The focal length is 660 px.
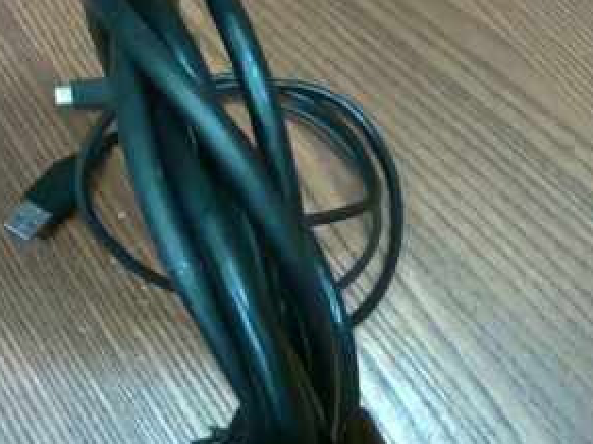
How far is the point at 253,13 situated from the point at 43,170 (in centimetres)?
12.3

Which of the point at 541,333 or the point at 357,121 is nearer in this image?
the point at 541,333

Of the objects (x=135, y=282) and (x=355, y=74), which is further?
(x=355, y=74)

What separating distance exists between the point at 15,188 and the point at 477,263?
197 mm

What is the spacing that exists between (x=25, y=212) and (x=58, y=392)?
0.239 feet

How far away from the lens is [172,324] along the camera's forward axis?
262 millimetres

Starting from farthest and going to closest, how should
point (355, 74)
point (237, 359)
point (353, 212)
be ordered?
point (355, 74), point (353, 212), point (237, 359)

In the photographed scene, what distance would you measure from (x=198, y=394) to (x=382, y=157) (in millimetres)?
126

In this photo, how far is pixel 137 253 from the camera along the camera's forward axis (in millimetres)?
272

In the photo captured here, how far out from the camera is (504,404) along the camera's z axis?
0.848 ft

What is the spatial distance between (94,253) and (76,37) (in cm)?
10.8

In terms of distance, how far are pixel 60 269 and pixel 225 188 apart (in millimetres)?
205

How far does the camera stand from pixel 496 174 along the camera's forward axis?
11.67 inches

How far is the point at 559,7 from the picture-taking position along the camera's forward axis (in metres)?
0.336

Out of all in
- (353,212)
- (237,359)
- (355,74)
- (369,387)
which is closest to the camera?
(237,359)

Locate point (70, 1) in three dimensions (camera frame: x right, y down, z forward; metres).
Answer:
(-0.108, -0.106, 0.317)

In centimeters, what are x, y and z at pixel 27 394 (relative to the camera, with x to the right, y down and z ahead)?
(-9.8, 6.3, 24.9)

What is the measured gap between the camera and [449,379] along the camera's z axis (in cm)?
26.1

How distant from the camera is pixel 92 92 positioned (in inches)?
11.58

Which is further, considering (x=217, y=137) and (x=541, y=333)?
(x=541, y=333)

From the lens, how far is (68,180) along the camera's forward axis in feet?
0.907

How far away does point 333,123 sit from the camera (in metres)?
0.297

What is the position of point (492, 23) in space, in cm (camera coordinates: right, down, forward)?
(10.0, -10.2, 32.9)
